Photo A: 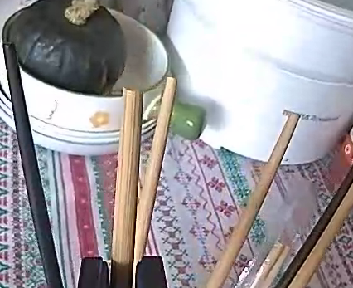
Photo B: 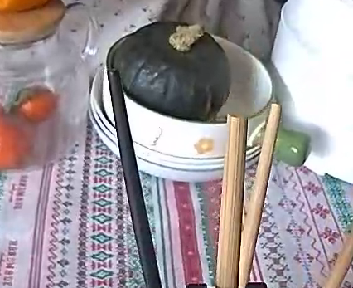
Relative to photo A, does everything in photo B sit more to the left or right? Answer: Right.
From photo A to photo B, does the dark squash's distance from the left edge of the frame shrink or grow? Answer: Grow.
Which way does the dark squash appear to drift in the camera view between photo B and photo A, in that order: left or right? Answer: Left.
